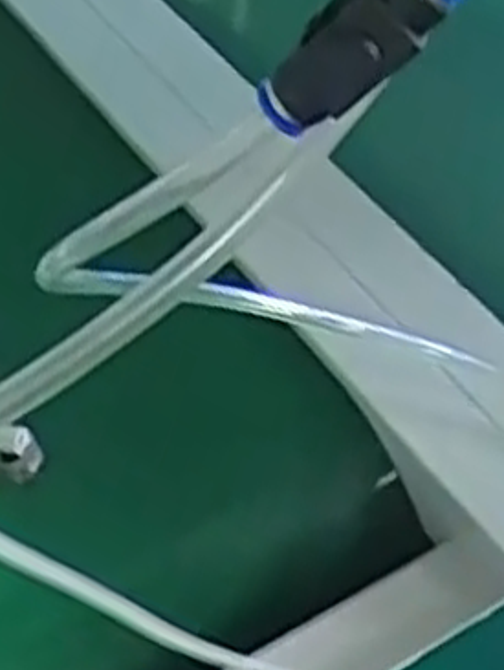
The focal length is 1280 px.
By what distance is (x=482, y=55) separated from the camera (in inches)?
35.65

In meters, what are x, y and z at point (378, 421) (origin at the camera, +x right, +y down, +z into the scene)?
(0.059, 0.041, 0.596)

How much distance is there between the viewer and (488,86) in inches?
36.97

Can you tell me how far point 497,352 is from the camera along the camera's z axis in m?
0.603

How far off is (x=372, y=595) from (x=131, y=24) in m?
0.424

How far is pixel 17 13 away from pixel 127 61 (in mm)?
129

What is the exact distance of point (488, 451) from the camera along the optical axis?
562mm

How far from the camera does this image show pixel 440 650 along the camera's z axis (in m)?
0.494

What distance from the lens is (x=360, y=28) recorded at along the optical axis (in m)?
0.254

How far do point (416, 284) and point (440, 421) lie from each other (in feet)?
0.305

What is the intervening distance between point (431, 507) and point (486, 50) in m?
0.421

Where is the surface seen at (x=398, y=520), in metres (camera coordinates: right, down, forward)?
(0.074, 0.094, 0.641)

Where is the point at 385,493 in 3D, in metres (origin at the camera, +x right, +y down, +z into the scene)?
(0.067, 0.080, 0.638)

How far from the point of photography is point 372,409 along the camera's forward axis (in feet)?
1.955

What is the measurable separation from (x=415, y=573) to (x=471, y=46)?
46.7 cm

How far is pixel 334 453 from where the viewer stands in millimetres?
637

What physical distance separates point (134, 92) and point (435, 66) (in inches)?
11.32

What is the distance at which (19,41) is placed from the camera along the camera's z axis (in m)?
0.891
